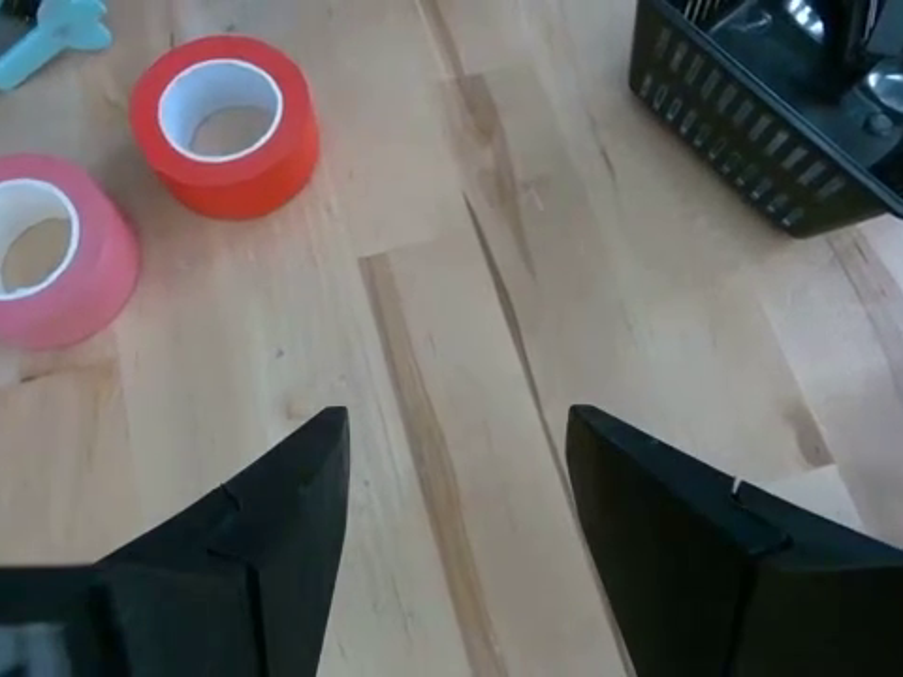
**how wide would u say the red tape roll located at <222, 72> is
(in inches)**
The real width of the red tape roll located at <222, 72> is roughly 2.3 in.

